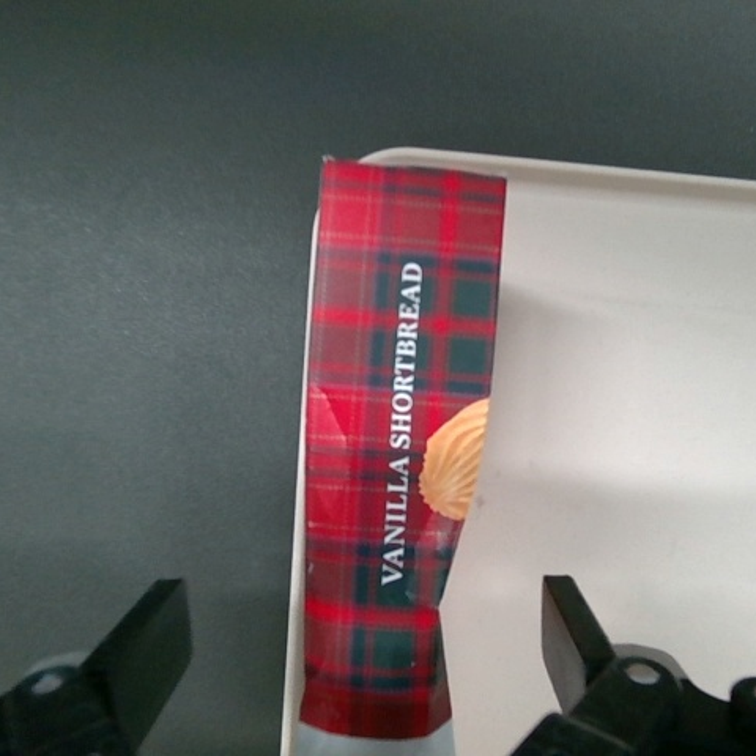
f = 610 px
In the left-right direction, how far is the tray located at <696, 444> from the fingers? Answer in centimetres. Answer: 13 cm to the right
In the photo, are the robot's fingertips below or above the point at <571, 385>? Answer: below
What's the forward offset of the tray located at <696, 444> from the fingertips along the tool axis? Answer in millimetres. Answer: 85 mm
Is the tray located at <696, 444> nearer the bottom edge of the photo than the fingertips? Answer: no
